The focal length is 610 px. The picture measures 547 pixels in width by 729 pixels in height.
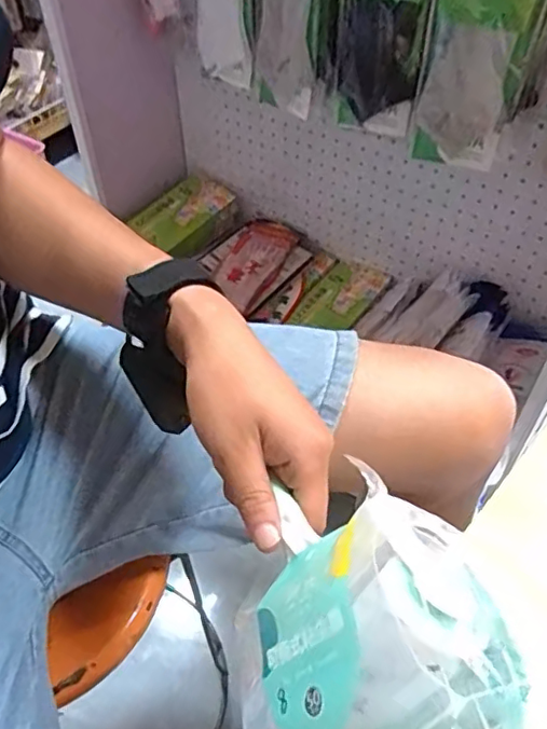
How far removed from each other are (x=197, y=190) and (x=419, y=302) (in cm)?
52.3

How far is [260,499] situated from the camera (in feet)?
0.996

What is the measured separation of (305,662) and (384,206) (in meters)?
0.931

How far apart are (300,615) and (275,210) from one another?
41.36 inches

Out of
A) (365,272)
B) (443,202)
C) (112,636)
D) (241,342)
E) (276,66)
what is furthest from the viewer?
(365,272)

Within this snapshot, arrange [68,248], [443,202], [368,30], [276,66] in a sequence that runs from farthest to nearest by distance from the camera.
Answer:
1. [443,202]
2. [276,66]
3. [368,30]
4. [68,248]

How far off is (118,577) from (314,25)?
2.370 feet

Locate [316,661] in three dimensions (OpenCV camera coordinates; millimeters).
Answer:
(17, 119, 233)

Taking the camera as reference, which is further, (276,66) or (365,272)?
(365,272)

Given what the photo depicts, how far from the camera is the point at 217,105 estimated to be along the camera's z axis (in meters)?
1.170

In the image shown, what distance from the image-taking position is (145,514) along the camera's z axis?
46.6 centimetres

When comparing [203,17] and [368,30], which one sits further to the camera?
[203,17]

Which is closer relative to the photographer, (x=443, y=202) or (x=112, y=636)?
(x=112, y=636)

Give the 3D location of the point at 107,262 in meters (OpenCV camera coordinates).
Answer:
(-0.102, -0.060, 0.377)

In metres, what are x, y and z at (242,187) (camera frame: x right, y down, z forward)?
(-0.065, -0.340, 1.239)

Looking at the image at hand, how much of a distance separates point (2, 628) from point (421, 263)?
0.899 metres

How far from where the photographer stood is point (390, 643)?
0.225 m

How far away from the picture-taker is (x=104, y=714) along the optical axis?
2.706 feet

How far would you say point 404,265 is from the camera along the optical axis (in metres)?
1.117

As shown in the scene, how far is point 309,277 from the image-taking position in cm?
116.8

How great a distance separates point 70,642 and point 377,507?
14.05 inches

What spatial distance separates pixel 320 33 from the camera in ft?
2.753

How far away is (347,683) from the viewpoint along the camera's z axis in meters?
0.219
